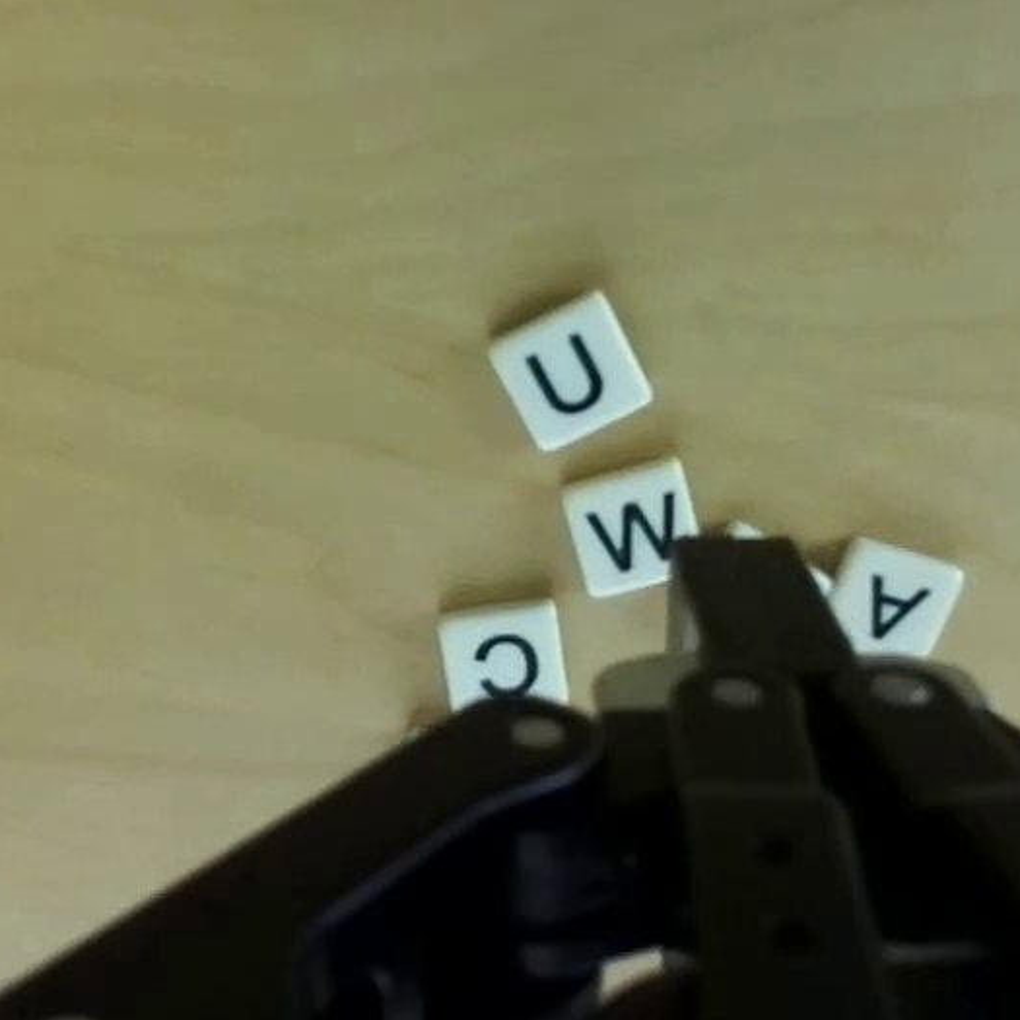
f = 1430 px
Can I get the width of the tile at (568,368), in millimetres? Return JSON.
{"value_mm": 18}
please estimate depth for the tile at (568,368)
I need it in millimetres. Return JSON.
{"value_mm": 206}
